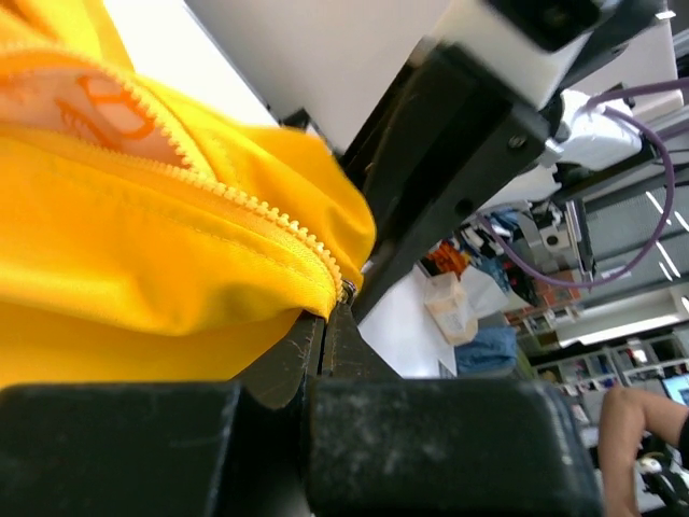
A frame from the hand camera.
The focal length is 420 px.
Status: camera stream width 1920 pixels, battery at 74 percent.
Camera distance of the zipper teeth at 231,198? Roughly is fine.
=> 135 millimeters
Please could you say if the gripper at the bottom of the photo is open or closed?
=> Closed, or very nearly so.
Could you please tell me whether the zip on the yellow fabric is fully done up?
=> No, it is partly open.
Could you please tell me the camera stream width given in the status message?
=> 1920 pixels
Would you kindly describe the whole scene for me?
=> A black gripper is at the zipper of a bright yellow fabric item, above a white surface. Another black and white robot arm reaches in close by, with a purple cable looping from it. The cluttered background shows shelves, piled items and part of a person's bare arm at the right edge.
